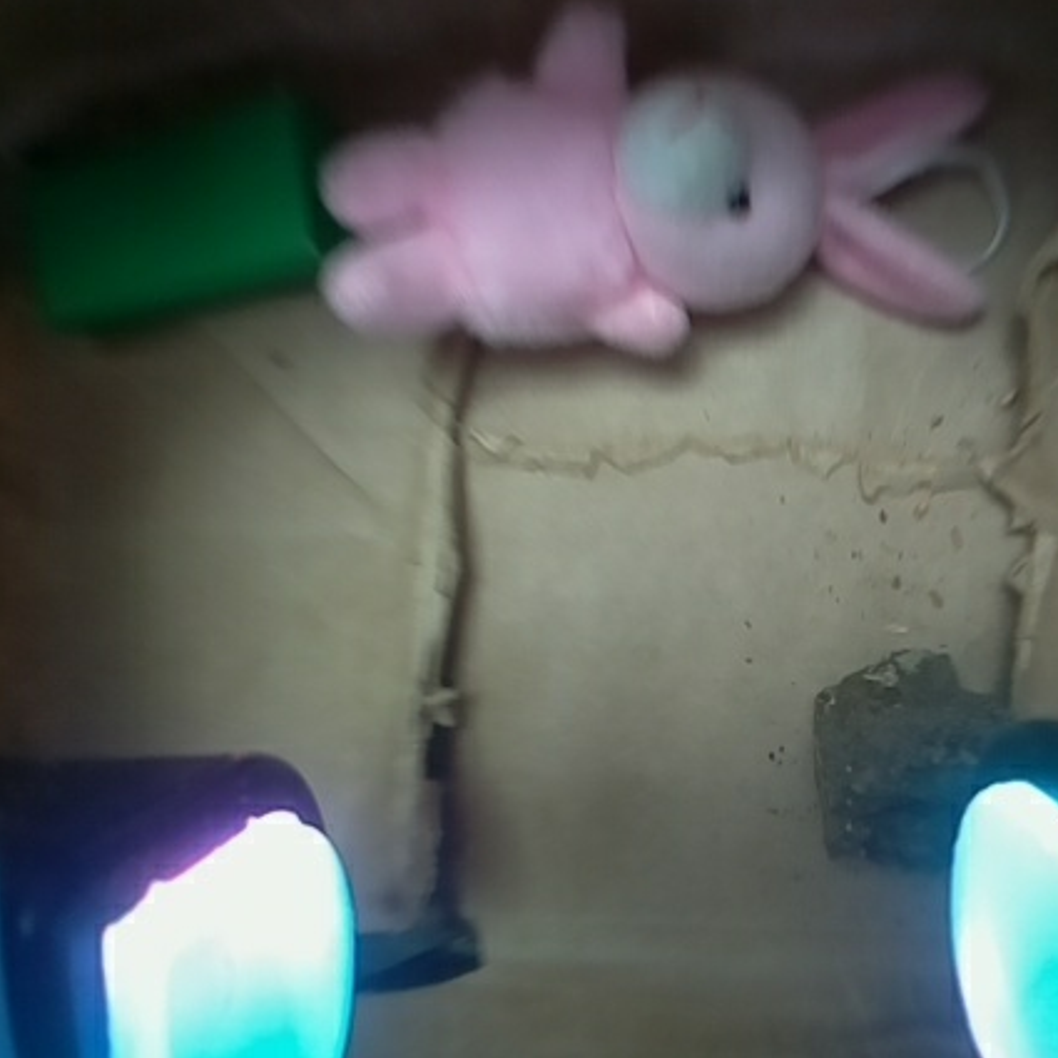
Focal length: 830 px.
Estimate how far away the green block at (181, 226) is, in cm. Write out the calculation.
Real size ≈ 3.4 cm
Endpoints: (159, 127), (200, 306)
Apparent size = sqrt((200 - 159)^2 + (306 - 127)^2) = 184 px
Distance from the camera = focal length * real size / apparent size = 830 * 3.4 / 184 = 15.3 cm
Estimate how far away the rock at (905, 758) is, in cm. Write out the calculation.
Real size ≈ 4.1 cm
Endpoints: (890, 865), (921, 651)
Apparent size = sqrt((921 - 890)^2 + (865 - 651)^2) = 216 px
Distance from the camera = focal length * real size / apparent size = 830 * 4.1 / 216 = 15.8 cm
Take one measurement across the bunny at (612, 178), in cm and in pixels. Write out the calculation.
Real size ≈ 9.3 cm
Endpoints: (330, 156), (874, 199)
Apparent size = sqrt((874 - 330)^2 + (199 - 156)^2) = 546 px
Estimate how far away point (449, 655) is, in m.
0.165
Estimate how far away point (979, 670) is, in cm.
15.1
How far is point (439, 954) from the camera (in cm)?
16.2
